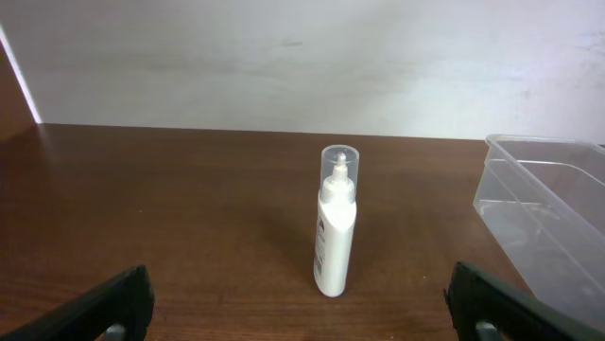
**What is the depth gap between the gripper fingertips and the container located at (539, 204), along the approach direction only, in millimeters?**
The container located at (539, 204) is 177 millimeters ahead.

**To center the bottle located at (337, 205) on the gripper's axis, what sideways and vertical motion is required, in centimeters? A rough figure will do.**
The in-plane displacement from the gripper axis to the bottle located at (337, 205) amounts to 3 centimeters right and 6 centimeters down.

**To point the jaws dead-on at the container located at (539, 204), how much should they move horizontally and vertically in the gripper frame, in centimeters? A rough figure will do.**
It's 23 centimeters right and 8 centimeters down in the gripper's frame.

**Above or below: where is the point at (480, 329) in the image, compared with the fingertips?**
The point at (480, 329) appears below the fingertips in the image.

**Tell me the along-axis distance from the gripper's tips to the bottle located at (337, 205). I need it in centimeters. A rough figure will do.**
It's 14 centimeters.

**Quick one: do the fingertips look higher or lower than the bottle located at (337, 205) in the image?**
The fingertips are lower in the image.

